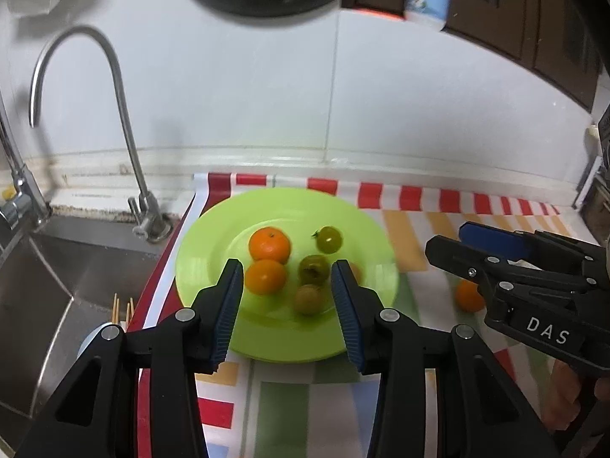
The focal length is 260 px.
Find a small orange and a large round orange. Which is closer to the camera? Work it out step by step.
Small orange: at (265, 276), depth ≈ 21.5 cm
Large round orange: at (267, 242), depth ≈ 24.0 cm
Compare the depths: 21.5 < 24.0
Answer: small orange
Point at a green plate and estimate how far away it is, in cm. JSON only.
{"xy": [269, 332], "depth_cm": 19.0}
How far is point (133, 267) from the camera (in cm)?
26.6
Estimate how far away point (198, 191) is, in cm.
35.1
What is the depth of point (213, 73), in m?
0.281
